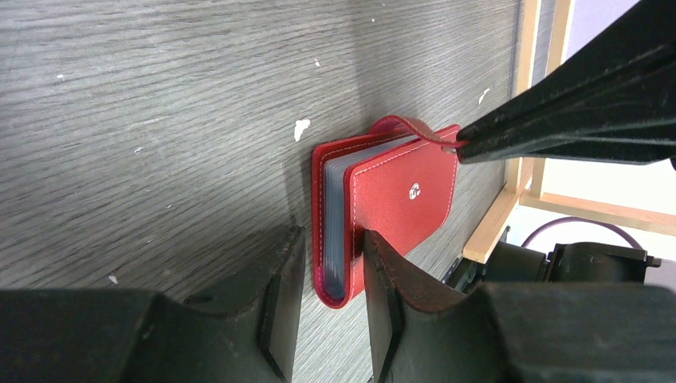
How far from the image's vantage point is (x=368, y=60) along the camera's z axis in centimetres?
16.7

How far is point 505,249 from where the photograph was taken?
1.249 ft

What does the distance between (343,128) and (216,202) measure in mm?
72

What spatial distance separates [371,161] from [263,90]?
0.166 feet

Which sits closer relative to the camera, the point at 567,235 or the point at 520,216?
the point at 567,235

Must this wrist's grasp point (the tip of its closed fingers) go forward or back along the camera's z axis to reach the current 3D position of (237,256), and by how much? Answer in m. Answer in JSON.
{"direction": "back", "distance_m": 0.021}

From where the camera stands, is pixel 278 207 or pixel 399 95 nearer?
pixel 278 207

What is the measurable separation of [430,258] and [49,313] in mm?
278

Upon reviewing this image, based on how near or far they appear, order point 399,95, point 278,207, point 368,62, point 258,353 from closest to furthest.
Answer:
point 258,353 < point 278,207 < point 368,62 < point 399,95

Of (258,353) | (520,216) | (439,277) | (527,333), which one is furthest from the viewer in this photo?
(520,216)

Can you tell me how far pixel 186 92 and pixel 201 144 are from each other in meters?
0.016

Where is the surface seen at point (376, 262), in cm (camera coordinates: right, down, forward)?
(1.1, 2.0, 10.1)

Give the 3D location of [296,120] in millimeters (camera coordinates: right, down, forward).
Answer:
(-17, -29, 137)

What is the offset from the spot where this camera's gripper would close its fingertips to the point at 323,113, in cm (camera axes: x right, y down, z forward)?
(-0.4, -5.3, 0.0)

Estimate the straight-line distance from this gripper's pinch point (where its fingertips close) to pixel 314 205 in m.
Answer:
0.015

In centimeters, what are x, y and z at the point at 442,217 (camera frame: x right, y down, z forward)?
(6.5, 1.5, 21.5)

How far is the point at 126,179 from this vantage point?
0.305 ft

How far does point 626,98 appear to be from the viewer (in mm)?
102

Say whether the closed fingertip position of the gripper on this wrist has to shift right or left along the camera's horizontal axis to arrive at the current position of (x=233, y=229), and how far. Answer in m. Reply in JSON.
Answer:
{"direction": "left", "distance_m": 0.035}

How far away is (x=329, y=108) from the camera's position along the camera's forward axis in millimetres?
152

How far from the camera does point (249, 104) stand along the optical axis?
0.119 meters

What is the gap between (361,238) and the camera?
0.150m

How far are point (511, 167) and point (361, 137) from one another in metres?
0.325

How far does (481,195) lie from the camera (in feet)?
1.217

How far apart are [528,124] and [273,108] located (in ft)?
0.308

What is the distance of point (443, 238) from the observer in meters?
0.303

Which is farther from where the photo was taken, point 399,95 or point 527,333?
point 399,95
